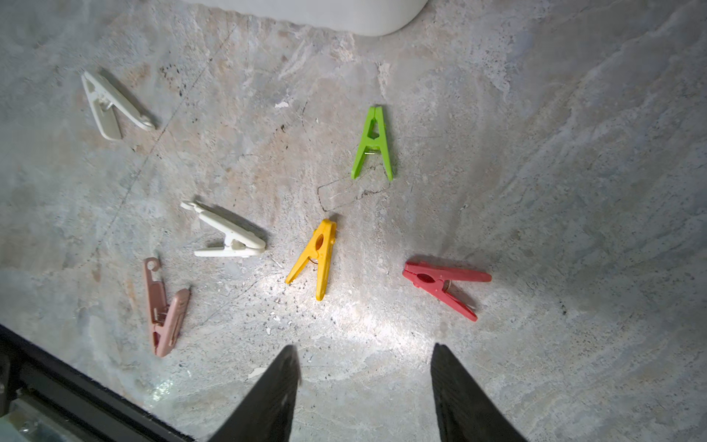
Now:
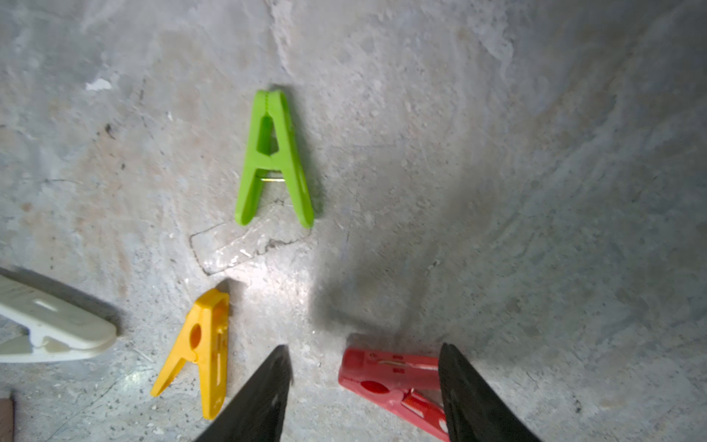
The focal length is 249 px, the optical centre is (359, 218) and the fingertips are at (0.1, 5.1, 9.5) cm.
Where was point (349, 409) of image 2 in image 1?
[405, 306]
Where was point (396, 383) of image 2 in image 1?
[439, 276]
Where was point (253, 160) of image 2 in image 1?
[365, 141]
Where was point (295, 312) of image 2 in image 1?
[376, 236]
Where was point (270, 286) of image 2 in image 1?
[362, 219]
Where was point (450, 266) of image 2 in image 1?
[474, 208]
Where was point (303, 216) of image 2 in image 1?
[389, 172]
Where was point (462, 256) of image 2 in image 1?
[481, 202]
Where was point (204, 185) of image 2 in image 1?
[330, 158]
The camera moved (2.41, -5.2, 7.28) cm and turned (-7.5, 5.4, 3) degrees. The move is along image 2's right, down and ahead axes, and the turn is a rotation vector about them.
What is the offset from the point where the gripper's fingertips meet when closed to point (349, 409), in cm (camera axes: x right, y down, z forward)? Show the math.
Match in image 1: (405, 306)
Lens distortion: small
Without the rotation = (405, 306) rotated by (7.5, -5.4, -3) degrees = (383, 268)
Disparity in y = 268 - 409 = -141 px
Pixels from centre = 268 - 218 = 50 px
Depth = (focal length * move down - pixels from centre * move ahead) / disparity = (249 * (-5.2) - 50 * 7.28) / (-141) = (-1294.8 - 364) / (-141) = -1658.8 / (-141) = 11.8 cm
Right of the camera: about -0.5 cm
Down from the camera: about 8.5 cm
Offset = (right, down, depth) - fingertips = (-0.5, 8.5, 11.8) - (0.1, 5.1, 9.5) = (-0.6, 3.4, 2.3) cm
Is that point where the fingertips would close? no
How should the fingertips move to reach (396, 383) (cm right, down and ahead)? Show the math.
Match in image 1: (439, 276)
Lens distortion: small
Without the rotation = (439, 276) rotated by (7.5, -5.4, -3) degrees = (414, 238)
Disparity in y = 238 - 383 = -145 px
Pixels from centre = 238 - 218 = 20 px
Depth = (focal length * move down - pixels from centre * move ahead) / disparity = (249 * (-5.2) - 20 * 7.28) / (-145) = (-1294.8 - 145.6) / (-145) = -1440.4 / (-145) = 9.9 cm
Right of the camera: about 1.5 cm
Down from the camera: about 6.2 cm
Offset = (right, down, depth) - fingertips = (1.5, 6.2, 9.9) - (0.1, 5.1, 9.5) = (1.4, 1.1, 0.4) cm
Is that point where the fingertips would close? maybe
